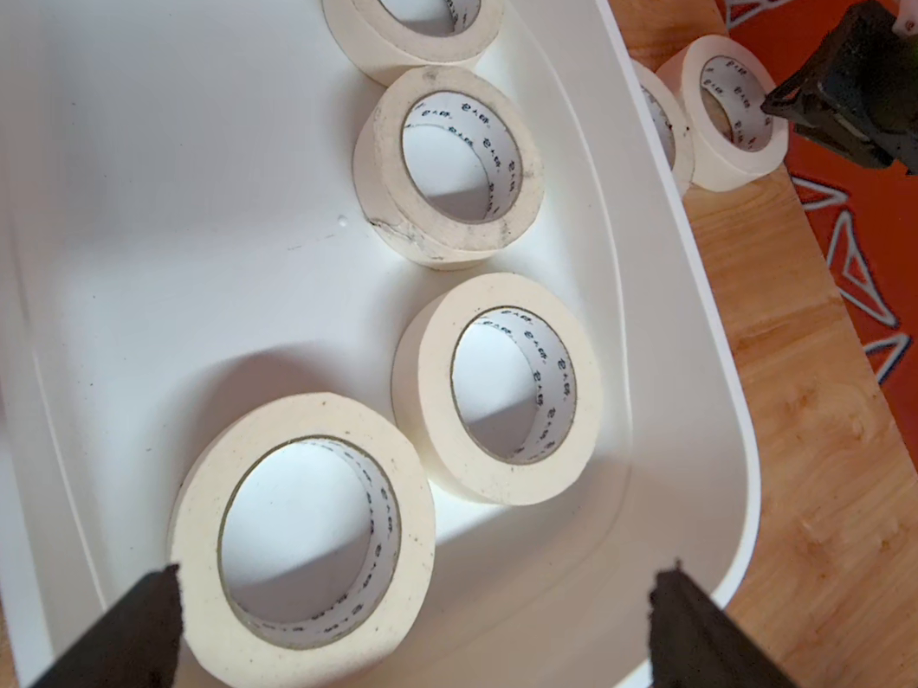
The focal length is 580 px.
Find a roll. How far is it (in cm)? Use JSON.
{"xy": [274, 661], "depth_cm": 23.3}
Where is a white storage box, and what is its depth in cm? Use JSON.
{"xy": [176, 279], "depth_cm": 29.4}
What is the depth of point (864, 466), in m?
0.467
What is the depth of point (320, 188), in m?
0.340
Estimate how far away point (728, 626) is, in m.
0.077
